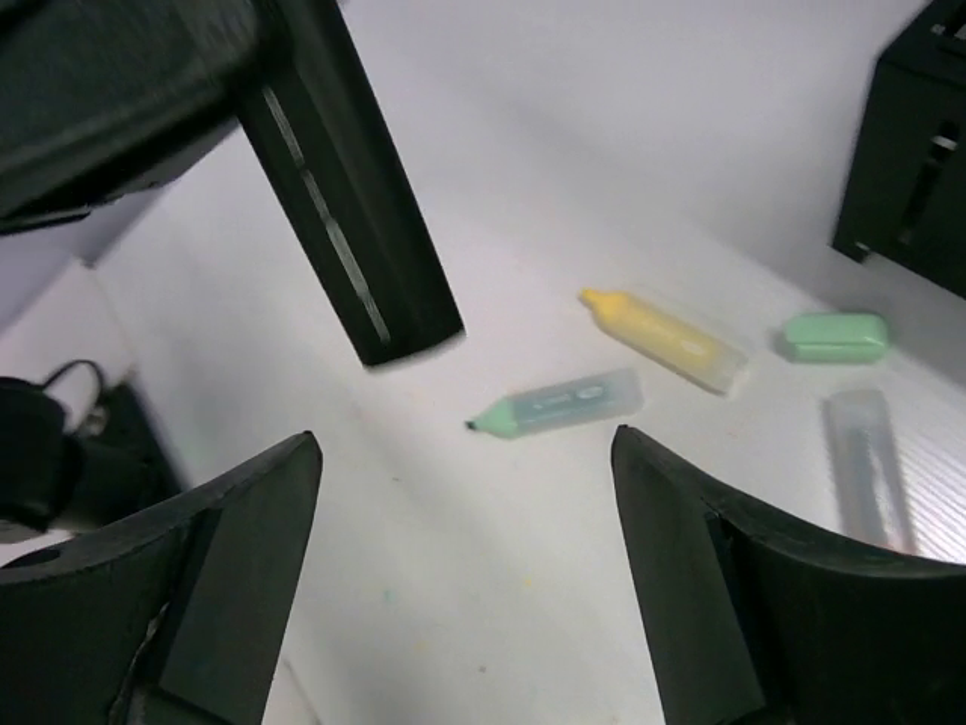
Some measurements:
### Starting your eye at the green marker seen at <612, 393> in the image and moving it to the green cap seen at <833, 336>, does your gaze move left or right?
right

### Sweeping your eyes across the image from left to right, which do you reach first, the green marker seen at <612, 393> or the green cap seen at <833, 336>?
the green marker

